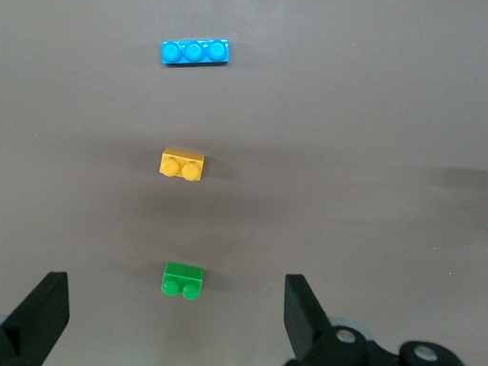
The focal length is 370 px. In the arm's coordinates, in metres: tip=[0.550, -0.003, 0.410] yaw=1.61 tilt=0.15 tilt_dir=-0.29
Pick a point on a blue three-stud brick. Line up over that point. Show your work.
Blue three-stud brick: pixel (183, 51)
Where the gripper would land: (207, 123)
Error right in the image ~ -0.030 m
Error up in the image ~ 0.108 m
Image right, in the arm's axes = (cos(yaw), sin(yaw)) = (cos(1.61), sin(1.61)) = (-0.039, 0.999)
Image up, in the arm's axes = (-sin(yaw), cos(yaw)) = (-0.999, -0.039)
Move = error right * image right + error up * image up = -0.030 * (-0.039, 0.999) + 0.108 * (-0.999, -0.039) = (-0.107, -0.034) m
New position = tip + move = (0.550, -0.003) + (-0.107, -0.034) = (0.443, -0.037) m
Length of the move = sqrt((-0.107)**2 + (-0.034)**2) = 0.112 m
Lined up to begin with (within 0.02 m)? 0.112 >= 0.02, so no
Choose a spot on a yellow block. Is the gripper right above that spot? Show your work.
Yellow block: pixel (178, 163)
Where the gripper would land: (207, 123)
Error right in the image ~ -0.042 m
Error up in the image ~ -0.051 m
Image right, in the arm's axes = (cos(yaw), sin(yaw)) = (cos(1.61), sin(1.61)) = (-0.039, 0.999)
Image up, in the arm's axes = (-sin(yaw), cos(yaw)) = (-0.999, -0.039)
Move = error right * image right + error up * image up = -0.042 * (-0.039, 0.999) + (-0.051) * (-0.999, -0.039) = (0.053, -0.040) m
New position = tip + move = (0.550, -0.003) + (0.053, -0.040) = (0.603, -0.043) m
Length of the move = sqrt(0.053**2 + (-0.040)**2) = 0.066 m
Lined up (within 0.02 m)? 0.066 >= 0.02, so no
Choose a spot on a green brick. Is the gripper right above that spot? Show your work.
Green brick: pixel (183, 278)
Where the gripper would land: (207, 123)
Error right in the image ~ -0.041 m
Error up in the image ~ -0.242 m
Image right, in the arm's axes = (cos(yaw), sin(yaw)) = (cos(1.61), sin(1.61)) = (-0.039, 0.999)
Image up, in the arm's axes = (-sin(yaw), cos(yaw)) = (-0.999, -0.039)
Move = error right * image right + error up * image up = -0.041 * (-0.039, 0.999) + (-0.242) * (-0.999, -0.039) = (0.243, -0.032) m
New position = tip + move = (0.550, -0.003) + (0.243, -0.032) = (0.793, -0.035) m
Length of the move = sqrt(0.243**2 + (-0.032)**2) = 0.245 m
Lined up (within 0.02 m)? 0.245 >= 0.02, so no
